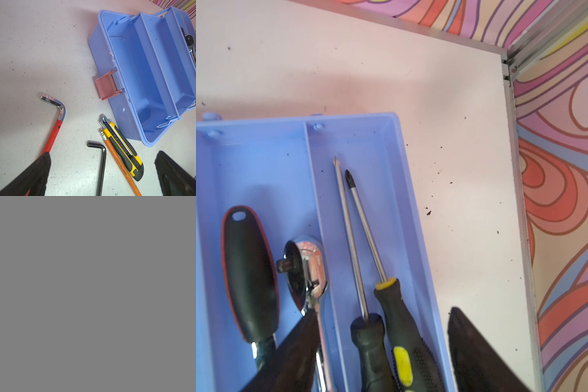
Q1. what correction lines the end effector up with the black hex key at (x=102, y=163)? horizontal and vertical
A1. Right by 0 cm / down by 13 cm

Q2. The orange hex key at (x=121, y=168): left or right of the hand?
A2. Right

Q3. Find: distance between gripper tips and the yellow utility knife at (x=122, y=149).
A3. 17 cm

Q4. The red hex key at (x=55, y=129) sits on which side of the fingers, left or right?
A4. Left

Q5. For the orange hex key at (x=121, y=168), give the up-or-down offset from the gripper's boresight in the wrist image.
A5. Down by 15 cm

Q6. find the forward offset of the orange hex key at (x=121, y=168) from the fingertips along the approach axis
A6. 9 cm

